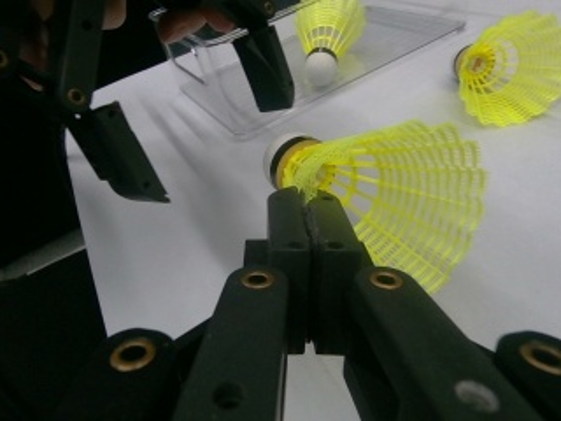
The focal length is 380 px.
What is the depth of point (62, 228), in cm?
126.9
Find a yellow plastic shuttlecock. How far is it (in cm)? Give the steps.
Pixel: (514, 67)
Endpoints: (491, 29), (544, 109)
Apparent size = √((544 - 491)² + (109 - 29)²) = 96 px
Actual size ≈ 6.0 cm
Distance from the camera = focal length × actual size / apparent size = 380 × 6.0 / 96 = 23.8 cm
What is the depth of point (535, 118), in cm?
23.6
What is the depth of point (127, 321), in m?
0.189
